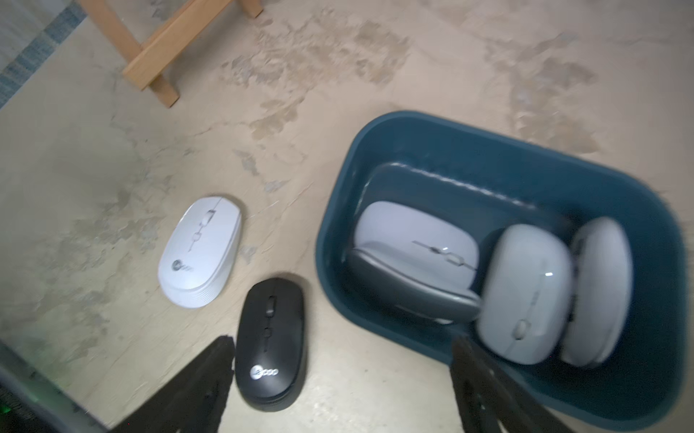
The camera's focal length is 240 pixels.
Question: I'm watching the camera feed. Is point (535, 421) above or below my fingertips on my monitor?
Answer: Point (535, 421) appears below the fingertips in the image.

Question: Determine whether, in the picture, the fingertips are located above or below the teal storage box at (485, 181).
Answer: In the picture, the fingertips are below the teal storage box at (485, 181).

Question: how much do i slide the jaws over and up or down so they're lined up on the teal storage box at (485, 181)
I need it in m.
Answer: Just 0.139 metres to the right and 0.007 metres up.

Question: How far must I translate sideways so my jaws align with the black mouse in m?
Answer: It's 0.060 metres to the left.

